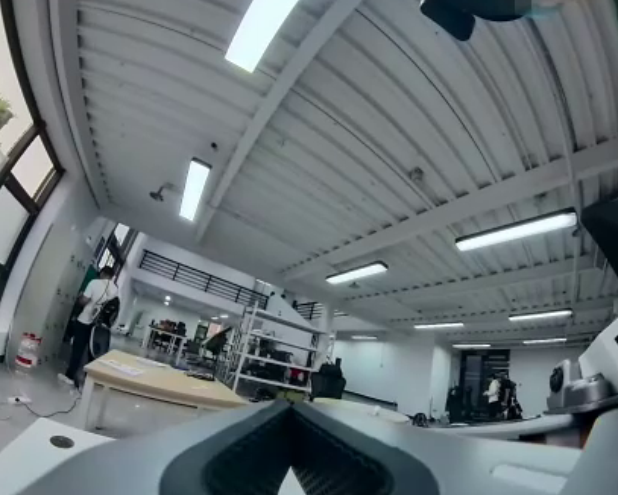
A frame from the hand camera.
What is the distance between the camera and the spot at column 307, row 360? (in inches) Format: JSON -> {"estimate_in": 172.3}
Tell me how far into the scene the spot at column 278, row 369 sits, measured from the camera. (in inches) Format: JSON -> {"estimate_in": 160.5}
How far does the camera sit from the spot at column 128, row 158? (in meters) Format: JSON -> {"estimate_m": 2.374}
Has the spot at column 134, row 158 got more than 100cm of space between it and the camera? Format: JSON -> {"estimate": true}
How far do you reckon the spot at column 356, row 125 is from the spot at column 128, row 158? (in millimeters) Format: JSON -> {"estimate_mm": 2697}
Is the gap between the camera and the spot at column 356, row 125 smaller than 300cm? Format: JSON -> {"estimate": true}
